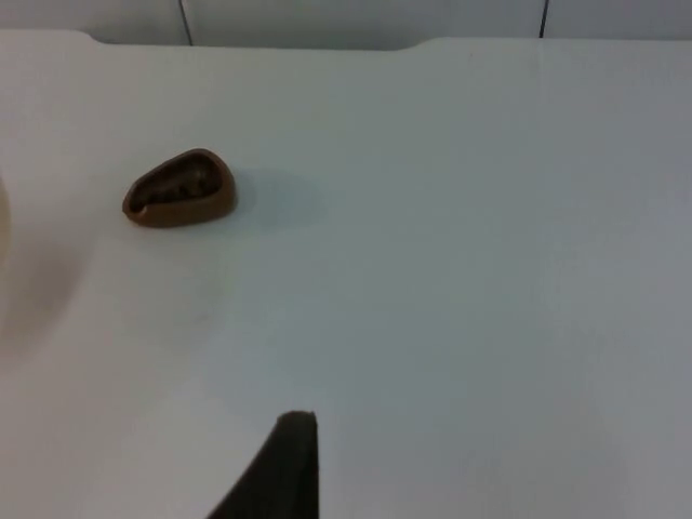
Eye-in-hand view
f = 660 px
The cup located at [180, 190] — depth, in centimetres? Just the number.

56.5

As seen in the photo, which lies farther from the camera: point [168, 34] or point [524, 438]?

point [168, 34]

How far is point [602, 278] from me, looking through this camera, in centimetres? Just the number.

49.3

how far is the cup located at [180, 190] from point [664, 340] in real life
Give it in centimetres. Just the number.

39.4

